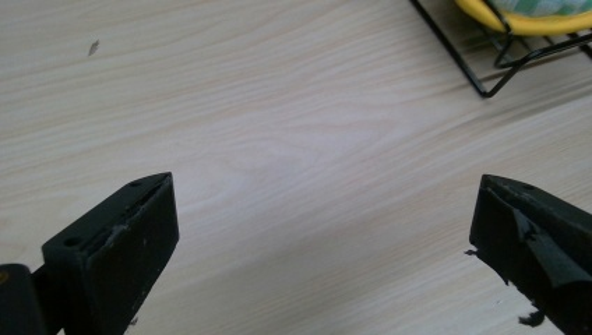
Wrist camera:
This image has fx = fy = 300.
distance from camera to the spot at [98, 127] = 20.7 cm
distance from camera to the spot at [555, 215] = 6.6 cm
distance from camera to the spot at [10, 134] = 20.5 cm
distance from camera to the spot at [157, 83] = 22.3 cm
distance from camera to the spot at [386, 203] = 18.9 cm
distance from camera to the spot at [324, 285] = 16.9 cm
